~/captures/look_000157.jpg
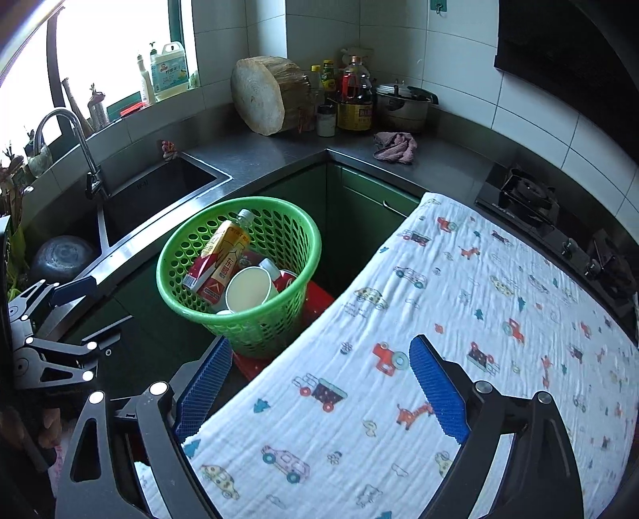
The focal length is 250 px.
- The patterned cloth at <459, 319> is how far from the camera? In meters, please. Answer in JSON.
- {"value_m": 0.288}
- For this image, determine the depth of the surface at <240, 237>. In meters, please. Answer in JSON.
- {"value_m": 0.412}
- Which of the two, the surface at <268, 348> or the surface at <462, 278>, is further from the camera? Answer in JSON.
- {"value": "surface at <268, 348>"}
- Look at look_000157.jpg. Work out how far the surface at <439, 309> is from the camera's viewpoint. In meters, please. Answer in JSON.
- {"value_m": 0.300}
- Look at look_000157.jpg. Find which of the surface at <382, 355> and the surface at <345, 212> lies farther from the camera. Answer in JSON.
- {"value": "surface at <345, 212>"}
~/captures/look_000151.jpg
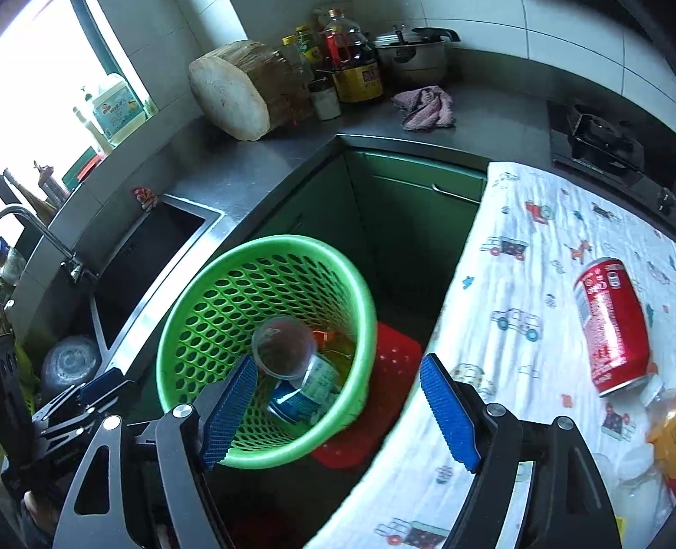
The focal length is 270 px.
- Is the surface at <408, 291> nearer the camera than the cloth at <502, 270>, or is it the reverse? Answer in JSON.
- {"value": "cloth at <502, 270>"}
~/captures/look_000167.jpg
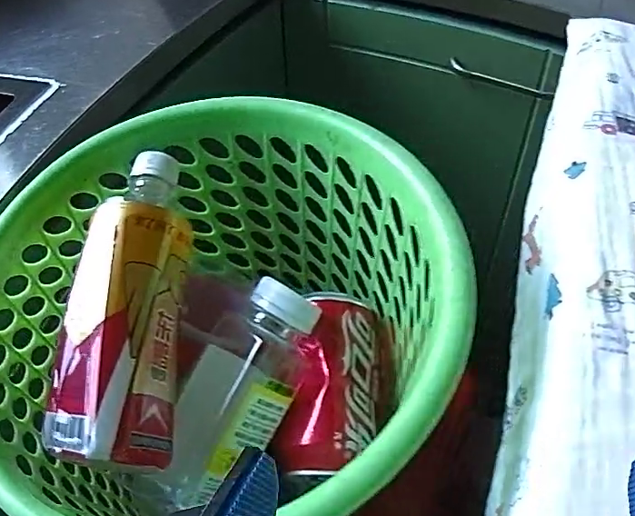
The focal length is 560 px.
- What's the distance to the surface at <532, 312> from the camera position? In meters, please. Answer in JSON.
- {"value_m": 0.279}
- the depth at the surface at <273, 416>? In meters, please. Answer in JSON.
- {"value_m": 0.308}
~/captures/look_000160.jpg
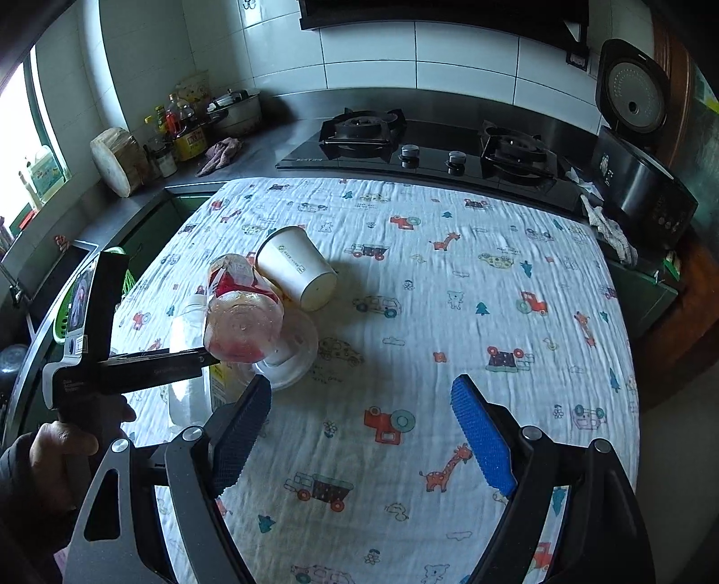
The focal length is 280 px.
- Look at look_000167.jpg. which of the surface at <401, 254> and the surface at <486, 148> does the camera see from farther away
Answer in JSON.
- {"value": "surface at <486, 148>"}
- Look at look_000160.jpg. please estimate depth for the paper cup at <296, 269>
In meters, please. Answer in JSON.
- {"value_m": 0.274}
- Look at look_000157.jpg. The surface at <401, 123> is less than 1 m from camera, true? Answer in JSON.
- {"value": true}
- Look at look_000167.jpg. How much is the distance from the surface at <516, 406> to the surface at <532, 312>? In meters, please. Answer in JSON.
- {"value_m": 0.056}
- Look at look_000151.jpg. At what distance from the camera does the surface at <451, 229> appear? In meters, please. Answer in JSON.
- {"value_m": 0.552}
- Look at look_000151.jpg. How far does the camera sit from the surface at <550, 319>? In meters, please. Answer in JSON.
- {"value_m": 0.189}
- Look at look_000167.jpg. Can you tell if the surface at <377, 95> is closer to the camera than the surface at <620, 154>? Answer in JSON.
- {"value": false}
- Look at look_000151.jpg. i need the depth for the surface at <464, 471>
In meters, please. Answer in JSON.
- {"value_m": 0.145}
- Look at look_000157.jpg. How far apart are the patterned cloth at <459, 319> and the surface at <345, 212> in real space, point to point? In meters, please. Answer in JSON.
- {"value_m": 0.567}
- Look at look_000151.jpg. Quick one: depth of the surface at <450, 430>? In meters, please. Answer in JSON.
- {"value_m": 0.077}
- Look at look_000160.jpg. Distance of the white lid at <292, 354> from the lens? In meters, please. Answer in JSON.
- {"value_m": 0.248}
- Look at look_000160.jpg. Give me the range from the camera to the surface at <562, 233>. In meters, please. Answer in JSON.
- {"value_m": 0.363}
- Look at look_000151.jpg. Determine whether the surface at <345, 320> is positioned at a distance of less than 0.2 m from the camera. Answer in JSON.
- {"value": false}
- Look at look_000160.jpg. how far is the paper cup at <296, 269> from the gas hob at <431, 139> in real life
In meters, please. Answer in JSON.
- {"value_m": 0.629}
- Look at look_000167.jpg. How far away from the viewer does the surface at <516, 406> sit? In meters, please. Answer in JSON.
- {"value_m": 0.247}
